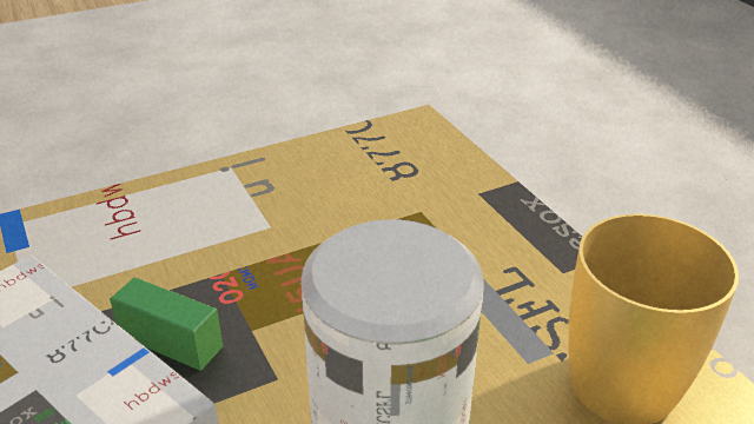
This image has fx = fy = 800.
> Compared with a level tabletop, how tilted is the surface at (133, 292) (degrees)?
0°
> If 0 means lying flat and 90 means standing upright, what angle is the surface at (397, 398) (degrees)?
90°
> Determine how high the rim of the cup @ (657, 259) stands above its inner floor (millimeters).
77 mm
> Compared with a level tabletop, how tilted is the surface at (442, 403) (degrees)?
90°
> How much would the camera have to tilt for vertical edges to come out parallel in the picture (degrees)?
36°
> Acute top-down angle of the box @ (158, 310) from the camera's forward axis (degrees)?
63°
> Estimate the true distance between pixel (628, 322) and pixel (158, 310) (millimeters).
227 mm
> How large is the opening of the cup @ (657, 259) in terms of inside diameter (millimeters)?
65 mm
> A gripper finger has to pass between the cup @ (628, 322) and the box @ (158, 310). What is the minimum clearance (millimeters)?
175 mm
